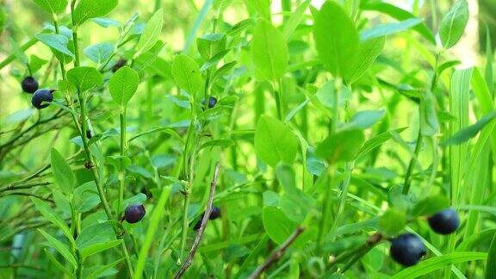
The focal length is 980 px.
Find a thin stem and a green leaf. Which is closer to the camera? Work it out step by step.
Thin stem: at (420, 135), depth ≈ 32.2 cm
Green leaf: at (389, 28), depth ≈ 27.2 cm
Comparison: 27.2 < 32.2
Closer to the camera: green leaf
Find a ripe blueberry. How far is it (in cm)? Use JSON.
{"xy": [407, 249], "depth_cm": 24.3}
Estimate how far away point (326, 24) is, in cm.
24.8
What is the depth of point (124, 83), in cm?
29.3
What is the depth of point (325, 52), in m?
0.251
